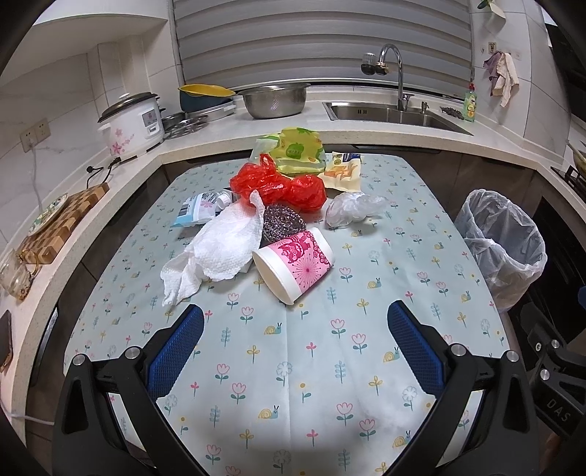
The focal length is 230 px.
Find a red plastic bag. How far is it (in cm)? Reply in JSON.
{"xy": [304, 192], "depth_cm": 32.8}
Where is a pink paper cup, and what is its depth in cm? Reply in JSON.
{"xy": [289, 265], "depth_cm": 25.3}
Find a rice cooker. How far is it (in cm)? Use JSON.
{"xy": [131, 127], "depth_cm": 55.7}
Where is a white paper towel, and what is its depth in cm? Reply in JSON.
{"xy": [222, 246], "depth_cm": 28.9}
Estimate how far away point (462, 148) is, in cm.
53.7
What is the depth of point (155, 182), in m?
0.61
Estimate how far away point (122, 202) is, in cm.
46.1
